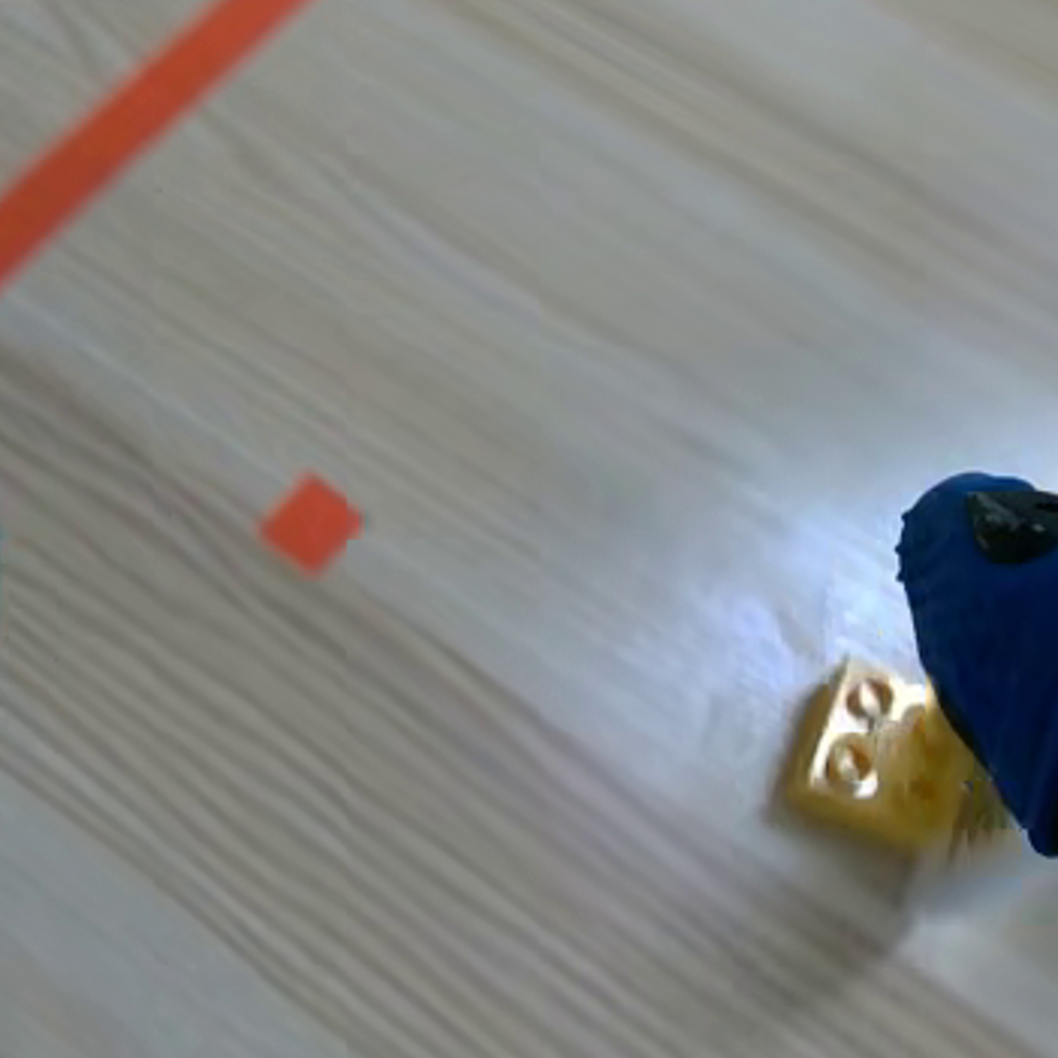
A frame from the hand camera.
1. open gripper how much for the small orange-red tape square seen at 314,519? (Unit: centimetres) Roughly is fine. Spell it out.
two centimetres
